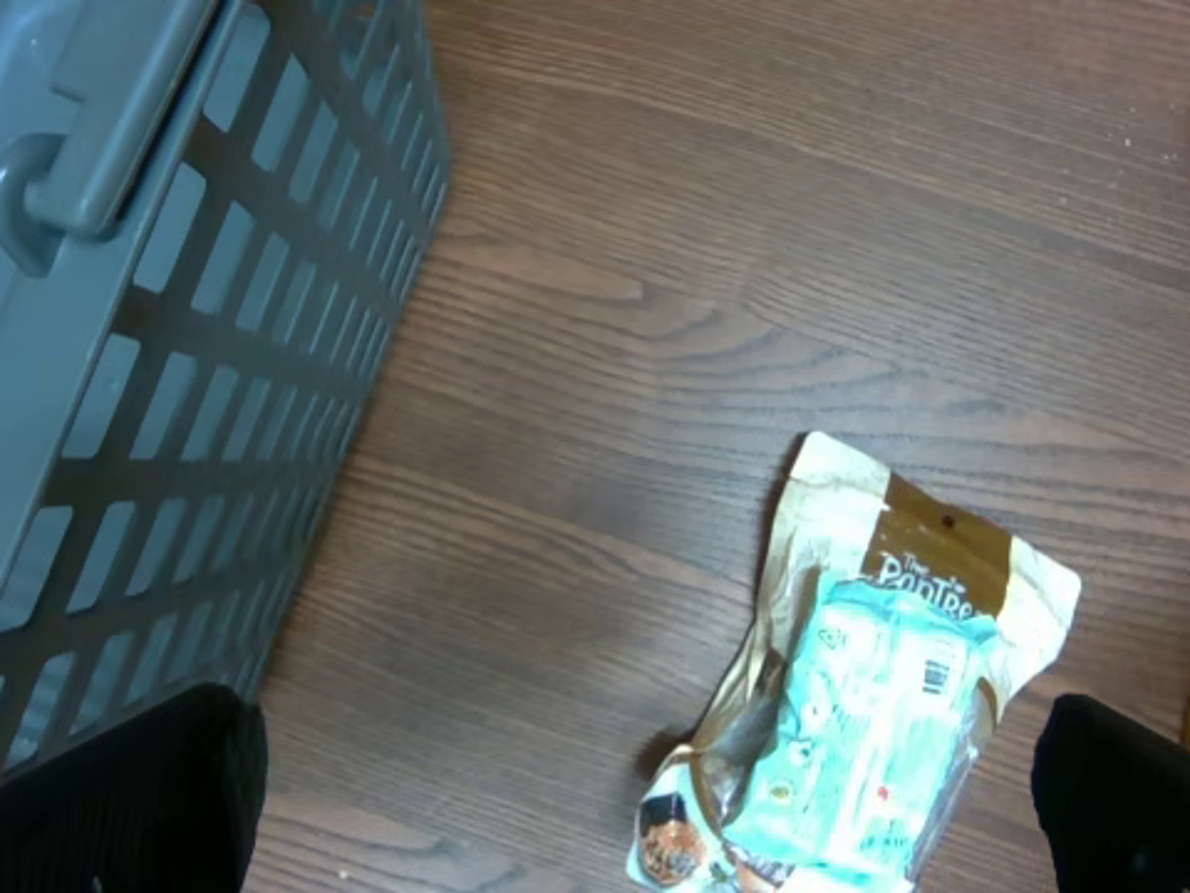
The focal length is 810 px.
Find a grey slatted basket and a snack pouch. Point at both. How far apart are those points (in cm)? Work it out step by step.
Grey slatted basket: at (50, 559), depth ≈ 16.9 cm
Snack pouch: at (916, 606), depth ≈ 34.9 cm
Difference across the image ≈ 25.0 cm
Depth difference = 34.9 − 16.9 = 18.0 cm
Distance = √(difference across the image² + depth difference²) = √(25.0² + 18.0²) = 30.8 cm
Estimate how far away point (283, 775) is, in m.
0.385
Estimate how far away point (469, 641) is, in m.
0.389
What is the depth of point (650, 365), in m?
0.397
